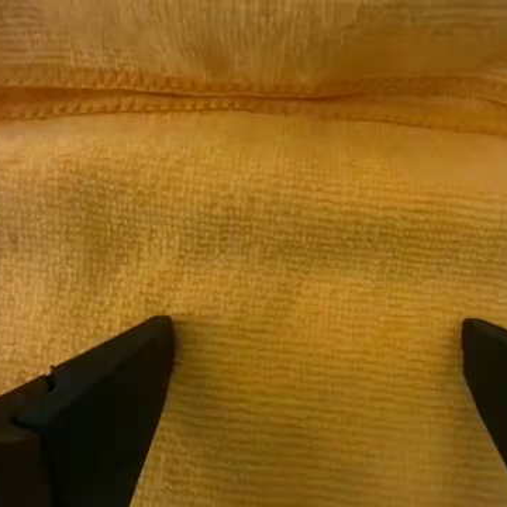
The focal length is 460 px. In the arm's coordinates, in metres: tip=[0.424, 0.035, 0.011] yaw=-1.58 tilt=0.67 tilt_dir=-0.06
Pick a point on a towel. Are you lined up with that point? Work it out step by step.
Towel: at (318, 175)
Spot straight below the gripper: (319, 337)
Offset right in the image ≈ -0.001 m
Offset up in the image ≈ 0.034 m
Image right, in the arm's axes = (cos(yaw), sin(yaw)) = (cos(-1.58), sin(-1.58)) = (-0.009, -1.000)
Image up, in the arm's axes = (-sin(yaw), cos(yaw)) = (1.000, -0.009)
Move = offset right × image right + offset up × image up = -0.001 × (-0.009, -1.000) + 0.034 × (1.000, -0.009) = (0.034, 0.001) m
Target = tip + move = (0.424, 0.035) + (0.034, 0.001) = (0.458, 0.036) m
Length of the move = √(0.034² + 0.001²) = 0.034 m
Lined up (within 0.02 m)? 0.034 ≥ 0.02, so no
